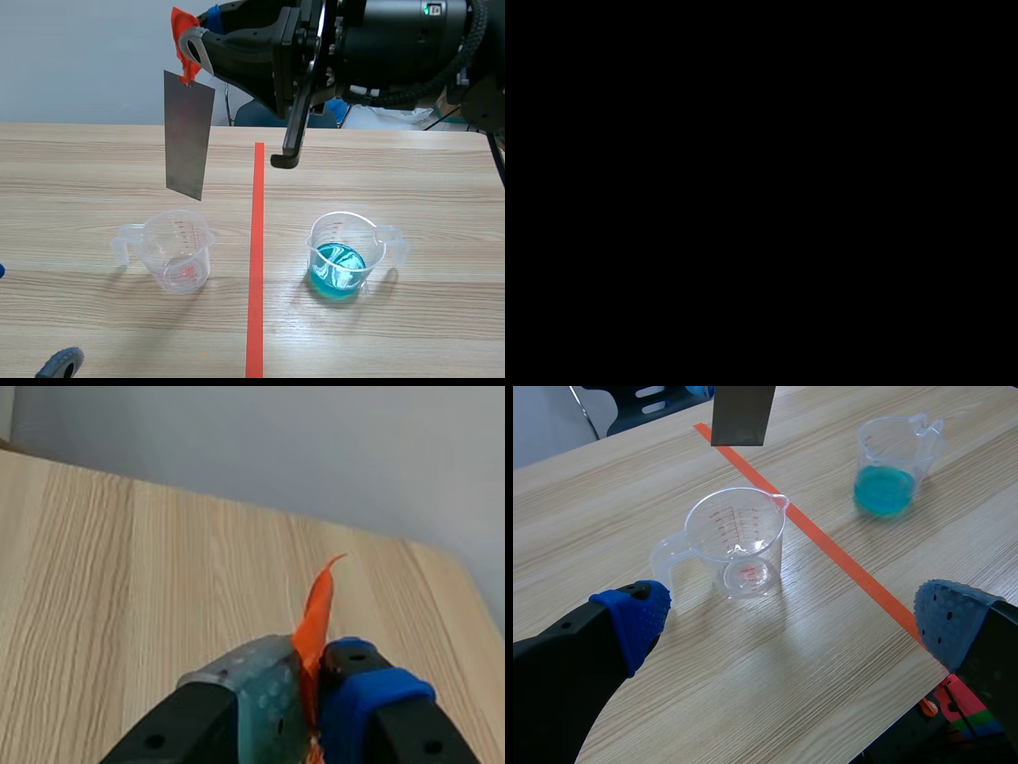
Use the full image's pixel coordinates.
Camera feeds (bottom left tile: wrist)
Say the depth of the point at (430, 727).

91 millimeters.

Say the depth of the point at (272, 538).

780 millimeters.

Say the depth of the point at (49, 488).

731 millimeters.

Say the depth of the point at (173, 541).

721 millimeters.

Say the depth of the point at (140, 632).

601 millimeters.

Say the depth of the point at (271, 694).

111 millimeters.

